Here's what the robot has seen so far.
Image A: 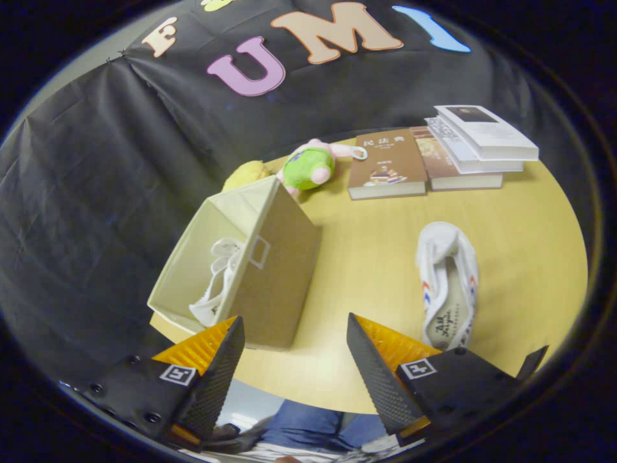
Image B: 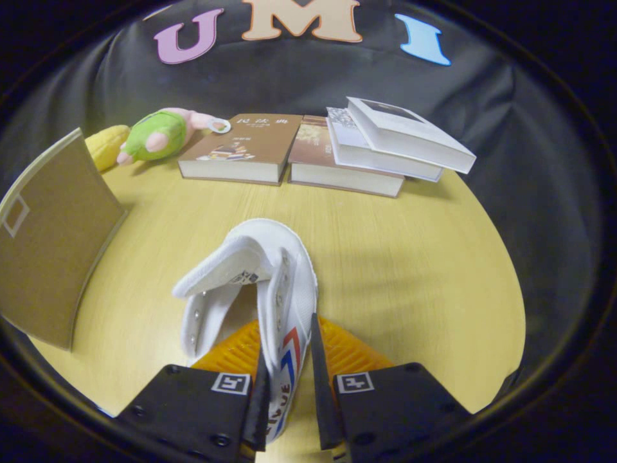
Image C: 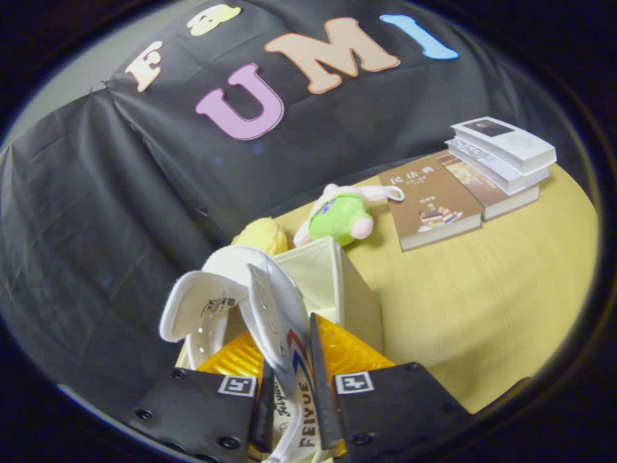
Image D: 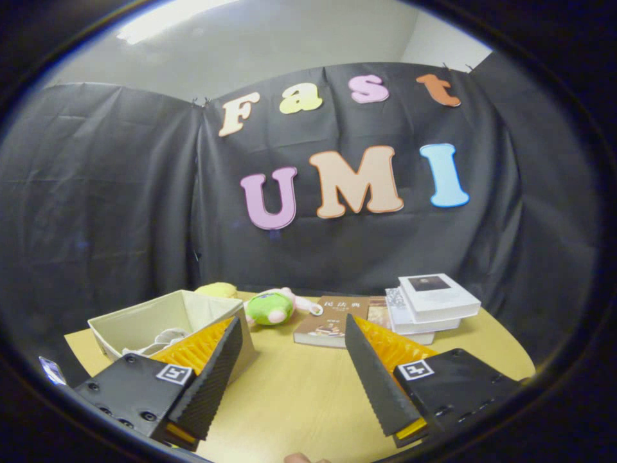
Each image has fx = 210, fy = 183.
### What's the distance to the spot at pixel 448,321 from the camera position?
approximately 35.0 centimetres

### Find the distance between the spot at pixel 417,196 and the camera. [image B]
approximately 31.3 centimetres

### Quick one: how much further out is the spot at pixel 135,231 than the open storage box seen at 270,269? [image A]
approximately 41.3 centimetres

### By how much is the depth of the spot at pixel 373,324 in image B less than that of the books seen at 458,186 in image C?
17.1 centimetres

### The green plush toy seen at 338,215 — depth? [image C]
approximately 38.0 centimetres

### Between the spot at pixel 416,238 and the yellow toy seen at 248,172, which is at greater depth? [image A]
the yellow toy seen at 248,172

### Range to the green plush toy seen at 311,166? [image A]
approximately 44.8 centimetres

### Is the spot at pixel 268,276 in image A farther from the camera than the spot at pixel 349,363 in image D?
no

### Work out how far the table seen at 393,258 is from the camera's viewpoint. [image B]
approximately 22.5 centimetres

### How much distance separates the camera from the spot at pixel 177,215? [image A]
approximately 87.1 centimetres

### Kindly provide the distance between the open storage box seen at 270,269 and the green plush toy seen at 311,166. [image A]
approximately 29.4 centimetres

